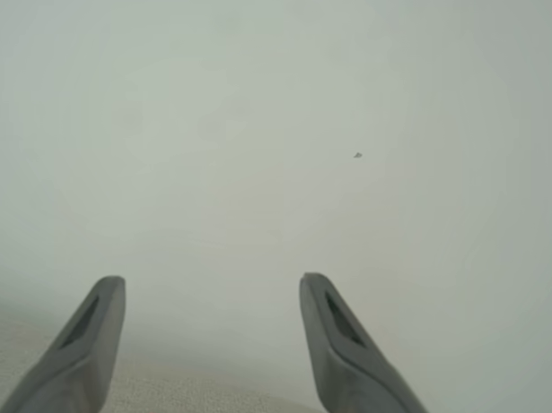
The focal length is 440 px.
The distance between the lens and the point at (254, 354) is 500 mm.
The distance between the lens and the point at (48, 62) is 383 mm.
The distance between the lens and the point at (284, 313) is 483 mm.
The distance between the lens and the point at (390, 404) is 73 mm.
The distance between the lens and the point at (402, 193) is 445 mm.
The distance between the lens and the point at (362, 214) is 450 mm.
